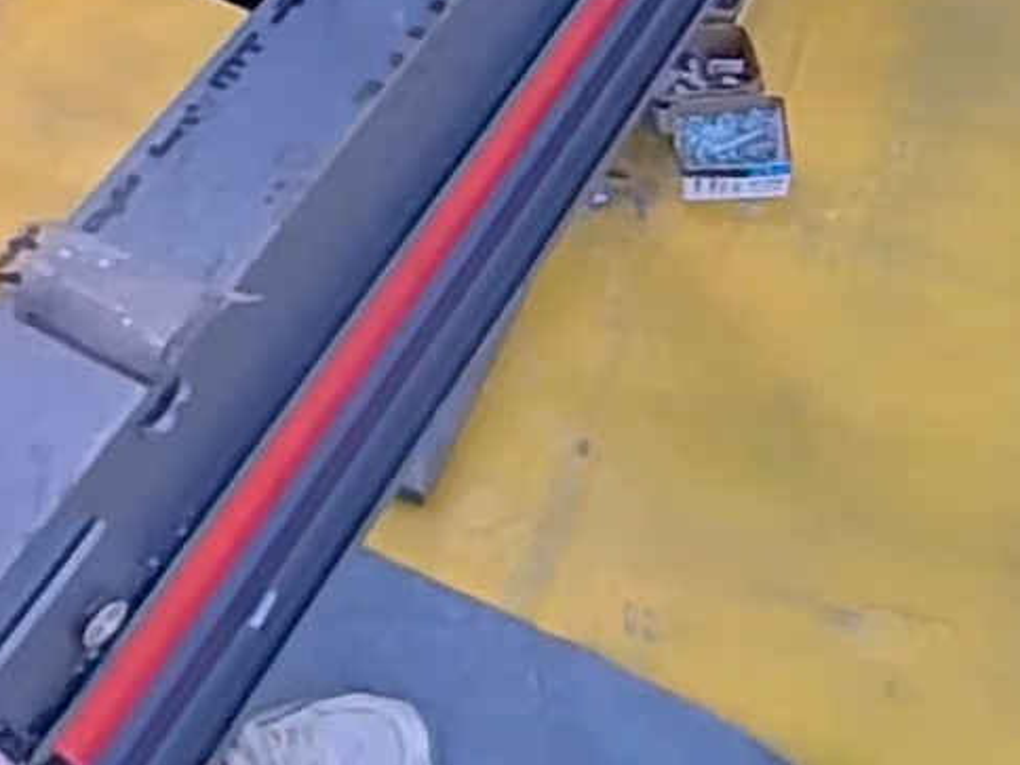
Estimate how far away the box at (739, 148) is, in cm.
152.1
